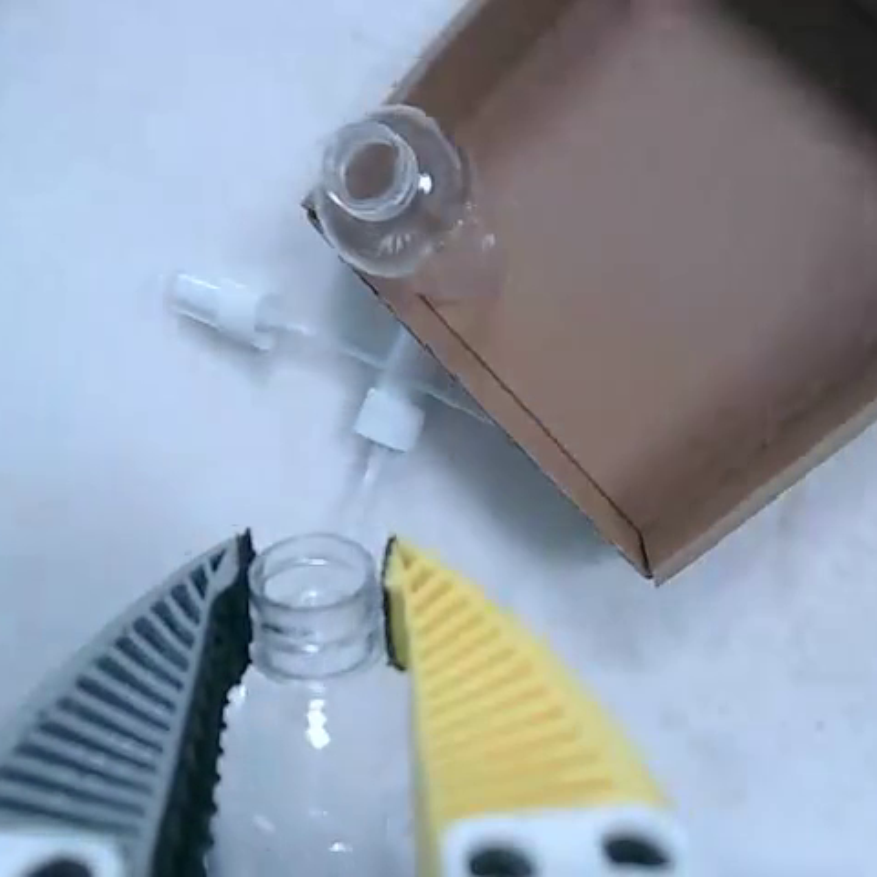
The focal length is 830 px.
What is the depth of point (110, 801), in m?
0.083
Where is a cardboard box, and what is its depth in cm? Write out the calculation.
Position in the image: (706, 318)
Edge pixels: (464, 383), (849, 66)
Size in pixels = √((849 − 464)² + (383 − 66)²) = 499 px
Physical size ≈ 16.5 cm
Depth = focal length × physical size ÷ size in pixels = 830 × 16.5 ÷ 499 = 27.4 cm
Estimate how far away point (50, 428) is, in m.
0.360
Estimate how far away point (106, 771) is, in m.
0.086
